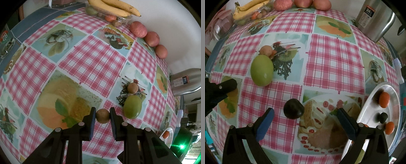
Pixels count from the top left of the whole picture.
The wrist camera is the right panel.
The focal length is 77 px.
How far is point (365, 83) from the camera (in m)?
0.124
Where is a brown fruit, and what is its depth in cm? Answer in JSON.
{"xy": [266, 50], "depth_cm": 11.6}
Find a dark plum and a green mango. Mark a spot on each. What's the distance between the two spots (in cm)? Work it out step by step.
Dark plum: at (293, 108), depth: about 9.5 cm
Green mango: at (262, 70), depth: about 9.3 cm
Offset in the image plane: about 6.8 cm
Depth offset = 9.5 - 9.3 = 0.2 cm
Distance = sqrt(offset in the image plane^2 + depth offset^2) = sqrt(6.8^2 + 0.2^2) = 6.8 cm
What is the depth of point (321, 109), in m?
0.115
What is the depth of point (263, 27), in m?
0.156
